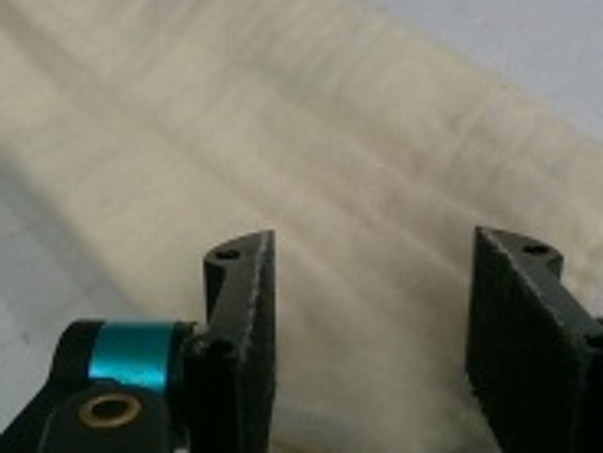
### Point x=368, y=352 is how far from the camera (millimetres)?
Close to 101 millimetres.

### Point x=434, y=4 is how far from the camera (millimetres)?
Close to 157 millimetres.

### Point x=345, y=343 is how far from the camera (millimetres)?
Close to 102 millimetres.

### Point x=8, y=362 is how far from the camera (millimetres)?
Close to 123 millimetres.

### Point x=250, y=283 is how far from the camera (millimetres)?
Close to 82 millimetres.

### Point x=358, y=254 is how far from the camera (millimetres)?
Close to 111 millimetres.

